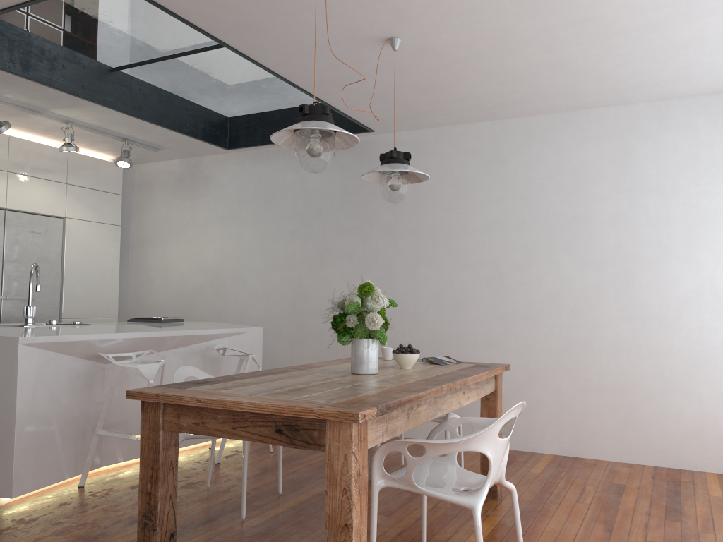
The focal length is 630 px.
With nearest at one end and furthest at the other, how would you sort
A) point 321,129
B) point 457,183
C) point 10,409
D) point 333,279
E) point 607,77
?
1. point 321,129
2. point 10,409
3. point 607,77
4. point 457,183
5. point 333,279

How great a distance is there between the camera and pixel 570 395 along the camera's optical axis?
14.7 ft

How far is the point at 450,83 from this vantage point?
13.4 feet

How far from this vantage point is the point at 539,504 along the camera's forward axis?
337 cm

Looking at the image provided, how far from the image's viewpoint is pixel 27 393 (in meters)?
3.28

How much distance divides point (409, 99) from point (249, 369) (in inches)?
94.5

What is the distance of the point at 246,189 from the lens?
5.89 m

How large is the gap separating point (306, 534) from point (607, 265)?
2.81 m

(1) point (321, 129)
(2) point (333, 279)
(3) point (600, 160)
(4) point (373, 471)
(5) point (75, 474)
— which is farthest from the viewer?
(2) point (333, 279)

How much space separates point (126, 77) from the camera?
4.78 m

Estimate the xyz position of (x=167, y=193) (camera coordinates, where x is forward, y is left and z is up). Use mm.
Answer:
(6341, 1963, 783)

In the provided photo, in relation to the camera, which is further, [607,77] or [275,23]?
[607,77]

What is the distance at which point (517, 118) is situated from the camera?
4775 mm

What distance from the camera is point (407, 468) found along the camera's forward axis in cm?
227

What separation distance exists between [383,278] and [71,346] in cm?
250

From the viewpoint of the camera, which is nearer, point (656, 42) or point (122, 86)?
point (656, 42)

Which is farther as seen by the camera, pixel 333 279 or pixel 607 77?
pixel 333 279

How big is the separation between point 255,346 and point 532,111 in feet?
9.18

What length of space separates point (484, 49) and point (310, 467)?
2.78 meters

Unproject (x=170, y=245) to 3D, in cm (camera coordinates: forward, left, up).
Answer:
(628, 192, 25)

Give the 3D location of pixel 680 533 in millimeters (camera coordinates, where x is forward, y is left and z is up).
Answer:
(2960, -1507, -1240)

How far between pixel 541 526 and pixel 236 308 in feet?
11.8

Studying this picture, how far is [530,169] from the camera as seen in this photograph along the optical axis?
4.71 m
